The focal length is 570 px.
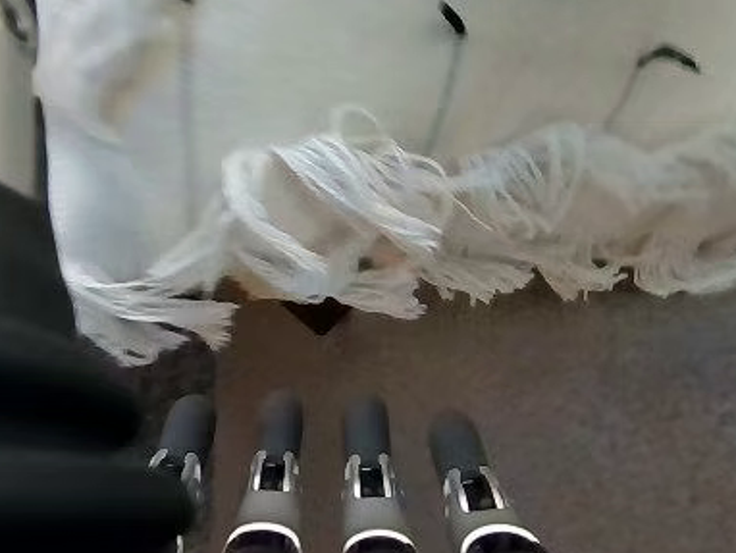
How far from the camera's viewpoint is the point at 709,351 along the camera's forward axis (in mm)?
354

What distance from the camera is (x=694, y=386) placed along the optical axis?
361mm

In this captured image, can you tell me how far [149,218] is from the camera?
0.561 ft

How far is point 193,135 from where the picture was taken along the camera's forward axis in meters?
0.17

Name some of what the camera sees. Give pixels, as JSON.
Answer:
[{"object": "fringe", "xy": [461, 228]}]

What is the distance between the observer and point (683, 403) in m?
0.37

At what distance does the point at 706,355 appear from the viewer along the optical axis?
35.5 centimetres

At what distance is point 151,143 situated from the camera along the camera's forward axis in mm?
164
